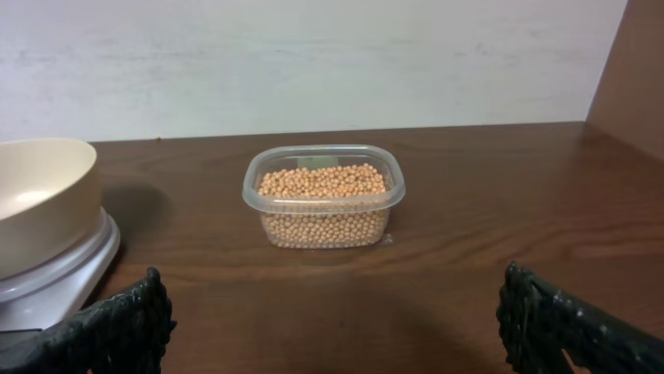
From the jaws, the bowl at (49, 181) is off to the left as seen in the photo.
Vertical direction of the scale at (45, 294) from the bowl at (49, 181) in the frame: down
The gripper backs away from the scale at (45, 294) by moving to the right.
